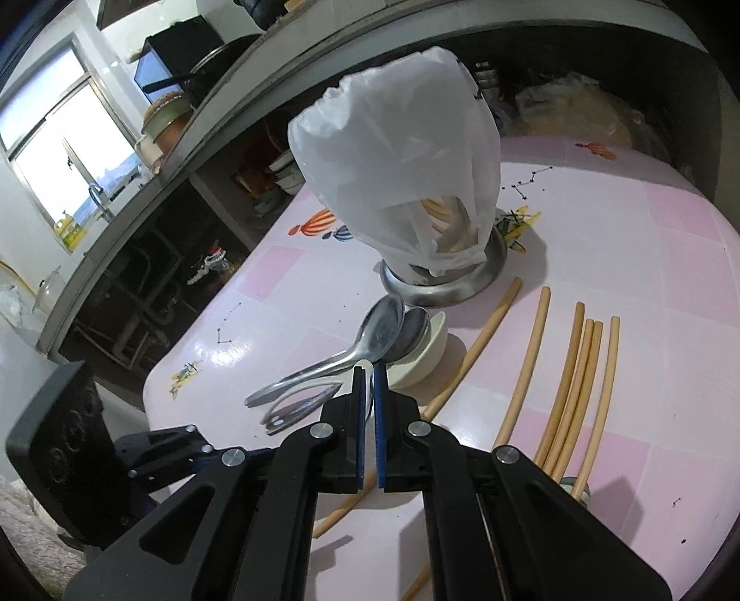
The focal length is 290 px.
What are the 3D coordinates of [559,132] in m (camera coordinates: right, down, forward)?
(0.272, -0.243, 0.276)

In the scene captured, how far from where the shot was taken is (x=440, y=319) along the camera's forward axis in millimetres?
175

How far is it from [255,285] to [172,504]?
1.179 ft

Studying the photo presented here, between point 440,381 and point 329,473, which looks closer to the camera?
point 329,473

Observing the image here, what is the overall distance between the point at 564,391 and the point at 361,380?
0.12 metres

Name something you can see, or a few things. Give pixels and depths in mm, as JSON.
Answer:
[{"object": "chopsticks", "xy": [569, 393], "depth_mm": 133}, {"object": "bag-covered holder", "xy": [440, 282], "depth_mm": 214}]

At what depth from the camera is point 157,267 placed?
1182mm

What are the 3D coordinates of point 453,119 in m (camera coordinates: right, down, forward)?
(0.044, -0.094, 0.117)

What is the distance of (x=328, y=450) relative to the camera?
75 mm

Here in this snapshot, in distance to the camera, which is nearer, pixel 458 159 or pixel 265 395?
pixel 458 159

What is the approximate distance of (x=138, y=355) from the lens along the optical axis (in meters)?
1.27

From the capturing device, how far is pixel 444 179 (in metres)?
0.14

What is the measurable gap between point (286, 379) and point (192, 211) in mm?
1418

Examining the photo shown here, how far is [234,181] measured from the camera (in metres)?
0.94

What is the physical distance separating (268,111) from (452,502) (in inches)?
24.06

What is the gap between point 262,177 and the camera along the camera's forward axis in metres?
1.00

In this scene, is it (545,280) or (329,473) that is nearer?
(329,473)

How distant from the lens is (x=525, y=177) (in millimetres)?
265
